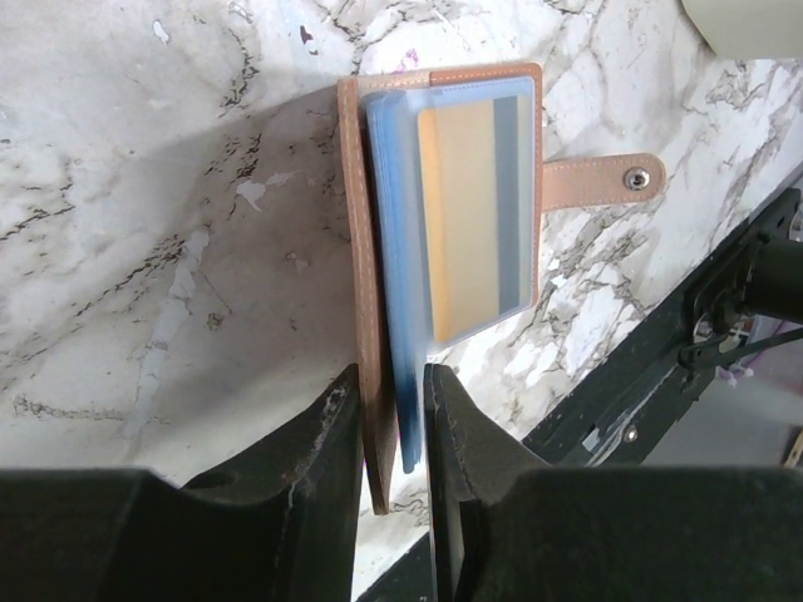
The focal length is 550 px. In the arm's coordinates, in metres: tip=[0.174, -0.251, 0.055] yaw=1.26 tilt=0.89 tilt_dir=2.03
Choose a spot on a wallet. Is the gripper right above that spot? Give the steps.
Wallet: pixel (595, 181)
Spot straight below the gripper: (314, 335)
Error right in the image ≈ 0.129 m
Error up in the image ≈ 0.044 m
Image right, in the arm's axes = (cos(yaw), sin(yaw)) = (cos(1.26), sin(1.26)) = (0.306, 0.952)
Image up, in the arm's axes = (-sin(yaw), cos(yaw)) = (-0.952, 0.306)
Move = error right * image right + error up * image up = 0.129 * (0.306, 0.952) + 0.044 * (-0.952, 0.306) = (-0.002, 0.136) m
Target = tip + move = (0.174, -0.251) + (-0.002, 0.136) = (0.172, -0.115) m
Length of the move = sqrt((-0.002)^2 + 0.136^2) = 0.136 m
Lined up (within 0.02 m)? 0.136 >= 0.02, so no
